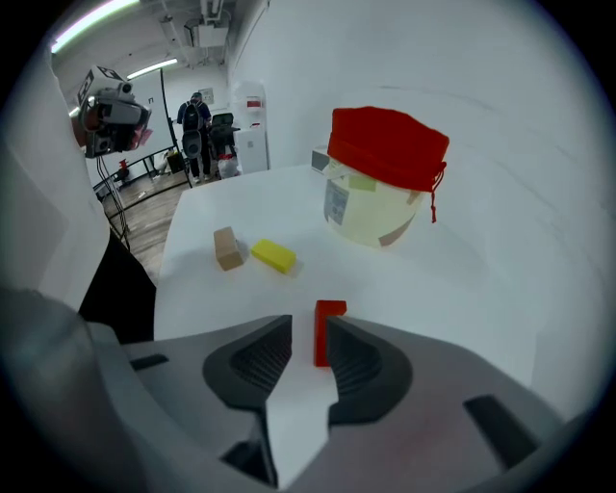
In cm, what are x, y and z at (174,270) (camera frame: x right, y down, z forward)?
(-20.5, 4.1, 17.8)

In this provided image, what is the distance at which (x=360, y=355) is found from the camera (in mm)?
66

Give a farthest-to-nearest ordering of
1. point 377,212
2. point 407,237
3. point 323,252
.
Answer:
point 407,237 → point 323,252 → point 377,212

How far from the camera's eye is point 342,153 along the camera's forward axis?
0.576 feet

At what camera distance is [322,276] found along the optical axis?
18.8 cm

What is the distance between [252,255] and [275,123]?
1239 mm

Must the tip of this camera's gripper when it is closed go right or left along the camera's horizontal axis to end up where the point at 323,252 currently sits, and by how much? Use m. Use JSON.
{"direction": "right", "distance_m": 0.033}

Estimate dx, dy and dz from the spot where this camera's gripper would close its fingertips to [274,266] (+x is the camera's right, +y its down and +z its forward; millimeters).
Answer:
(-35, -23, 82)

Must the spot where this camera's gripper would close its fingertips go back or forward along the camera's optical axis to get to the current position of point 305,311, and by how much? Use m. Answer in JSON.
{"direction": "forward", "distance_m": 0.048}

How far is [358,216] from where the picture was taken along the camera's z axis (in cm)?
20.1

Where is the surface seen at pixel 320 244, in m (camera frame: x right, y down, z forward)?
(0.022, 0.000, 0.230)

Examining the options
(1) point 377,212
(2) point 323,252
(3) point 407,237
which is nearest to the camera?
(1) point 377,212

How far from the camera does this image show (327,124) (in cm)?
52.6

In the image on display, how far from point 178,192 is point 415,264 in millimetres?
3049

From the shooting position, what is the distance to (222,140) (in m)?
1.745

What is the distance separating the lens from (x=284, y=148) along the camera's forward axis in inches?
38.22

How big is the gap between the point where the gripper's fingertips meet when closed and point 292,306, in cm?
5.6

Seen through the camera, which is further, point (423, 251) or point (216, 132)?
point (216, 132)

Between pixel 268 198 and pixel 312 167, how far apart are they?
258 mm

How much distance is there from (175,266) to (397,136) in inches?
13.54

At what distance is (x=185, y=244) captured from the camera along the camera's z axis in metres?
0.218

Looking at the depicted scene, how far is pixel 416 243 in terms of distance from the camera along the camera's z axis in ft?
0.788

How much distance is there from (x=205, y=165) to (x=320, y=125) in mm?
2499

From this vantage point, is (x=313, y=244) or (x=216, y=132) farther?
(x=216, y=132)

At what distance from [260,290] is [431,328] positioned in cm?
22.3

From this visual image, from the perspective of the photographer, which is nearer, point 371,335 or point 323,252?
point 371,335

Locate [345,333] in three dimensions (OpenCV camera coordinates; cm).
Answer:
(2.5, 5.7, 8.2)
